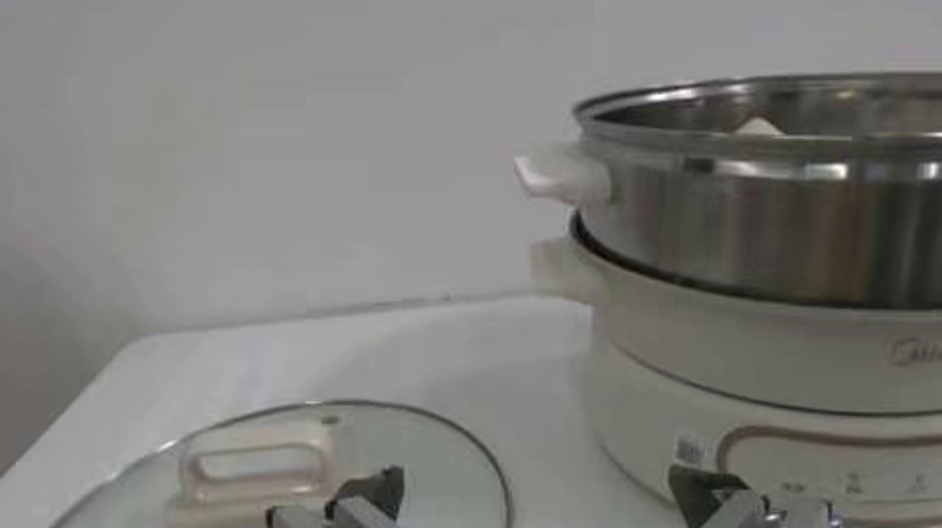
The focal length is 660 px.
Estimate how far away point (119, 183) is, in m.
0.628
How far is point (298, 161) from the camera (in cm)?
63.9
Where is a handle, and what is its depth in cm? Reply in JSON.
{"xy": [563, 175], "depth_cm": 35.1}
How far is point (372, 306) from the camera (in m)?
0.702
